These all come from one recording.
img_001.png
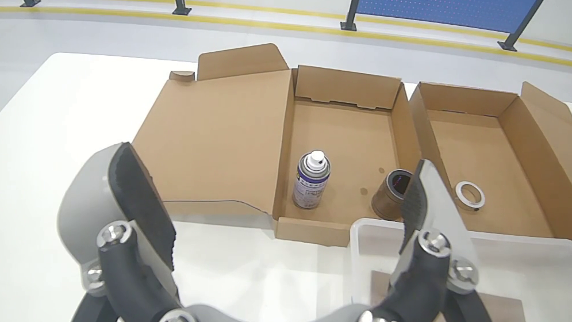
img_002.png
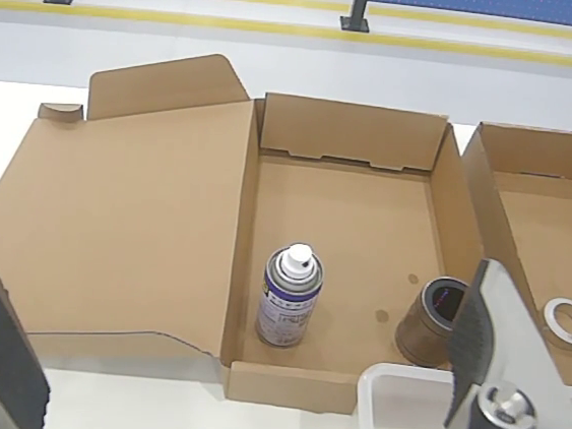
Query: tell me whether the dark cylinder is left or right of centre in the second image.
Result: right
